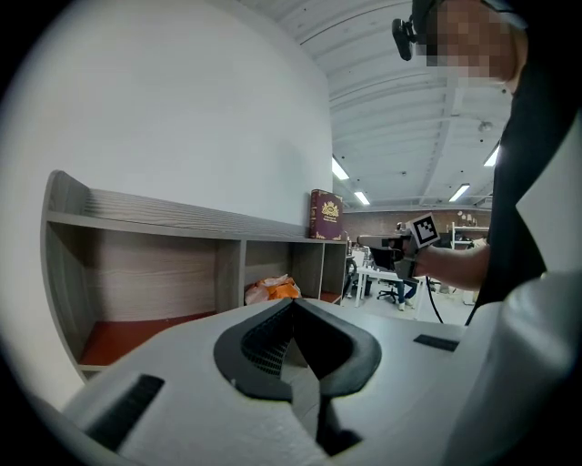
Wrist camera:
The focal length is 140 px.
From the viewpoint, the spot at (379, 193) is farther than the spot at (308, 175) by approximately 314.6 centimeters.
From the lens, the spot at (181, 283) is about 25.8 centimeters away.
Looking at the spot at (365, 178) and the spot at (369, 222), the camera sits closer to the spot at (365, 178).
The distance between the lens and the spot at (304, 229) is 59.8 centimeters.
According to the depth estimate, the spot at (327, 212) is 61.1 centimeters from the camera.
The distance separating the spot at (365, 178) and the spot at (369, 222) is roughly 185.7 centimeters.
